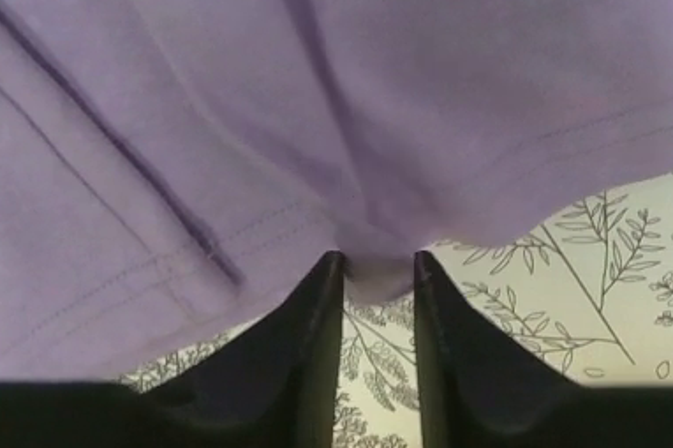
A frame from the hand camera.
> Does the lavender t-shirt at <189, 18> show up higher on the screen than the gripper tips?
Yes.
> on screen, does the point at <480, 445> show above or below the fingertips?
Below.
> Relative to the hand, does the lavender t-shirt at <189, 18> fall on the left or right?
Left.
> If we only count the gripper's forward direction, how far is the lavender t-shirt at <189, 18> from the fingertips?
42 millimetres.
